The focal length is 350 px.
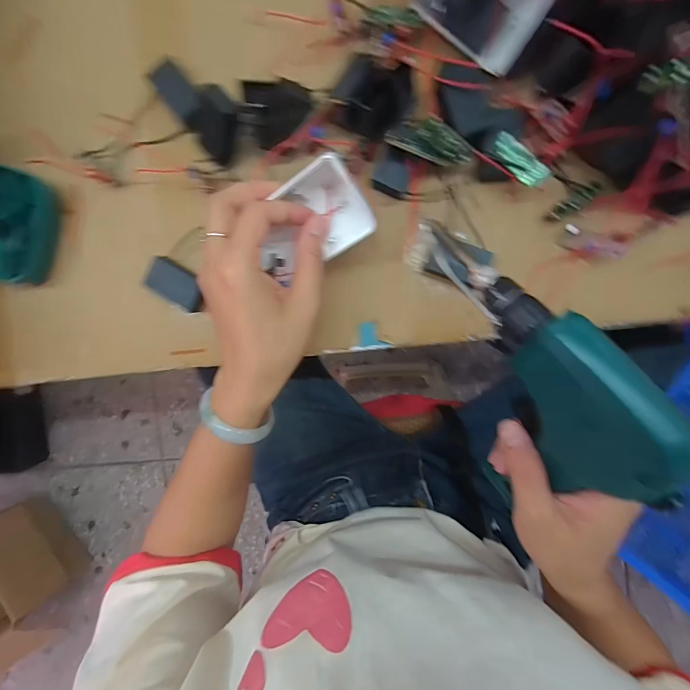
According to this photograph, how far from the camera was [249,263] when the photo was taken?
21.0 centimetres

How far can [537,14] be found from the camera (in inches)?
9.38

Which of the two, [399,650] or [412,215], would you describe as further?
[412,215]

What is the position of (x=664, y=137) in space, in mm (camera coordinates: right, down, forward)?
(192, -125, 211)

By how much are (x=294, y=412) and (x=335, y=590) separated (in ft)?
0.835

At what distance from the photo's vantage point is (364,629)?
205 millimetres

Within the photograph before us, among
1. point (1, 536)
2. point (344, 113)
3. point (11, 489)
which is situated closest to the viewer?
point (344, 113)

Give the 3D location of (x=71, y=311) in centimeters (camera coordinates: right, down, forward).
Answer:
(-26.8, -3.3, 34.3)

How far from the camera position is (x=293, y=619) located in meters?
0.206

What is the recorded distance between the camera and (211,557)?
303 mm

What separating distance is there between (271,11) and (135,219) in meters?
0.205

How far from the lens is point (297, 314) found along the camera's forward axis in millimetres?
232

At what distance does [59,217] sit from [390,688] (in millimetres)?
421

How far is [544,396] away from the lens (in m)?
0.189

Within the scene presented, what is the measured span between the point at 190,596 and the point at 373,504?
0.188 m

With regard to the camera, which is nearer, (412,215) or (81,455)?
(412,215)

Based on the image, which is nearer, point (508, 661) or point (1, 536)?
point (508, 661)

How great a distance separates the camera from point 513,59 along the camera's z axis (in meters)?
0.259

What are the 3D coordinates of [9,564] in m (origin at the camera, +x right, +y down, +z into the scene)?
(-0.936, 0.612, 0.979)

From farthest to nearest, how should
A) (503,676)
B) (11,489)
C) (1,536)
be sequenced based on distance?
(11,489), (1,536), (503,676)

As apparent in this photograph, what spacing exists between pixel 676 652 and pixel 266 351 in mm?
1643

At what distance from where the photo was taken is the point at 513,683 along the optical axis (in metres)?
0.195

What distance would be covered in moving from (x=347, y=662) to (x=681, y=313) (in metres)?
0.345
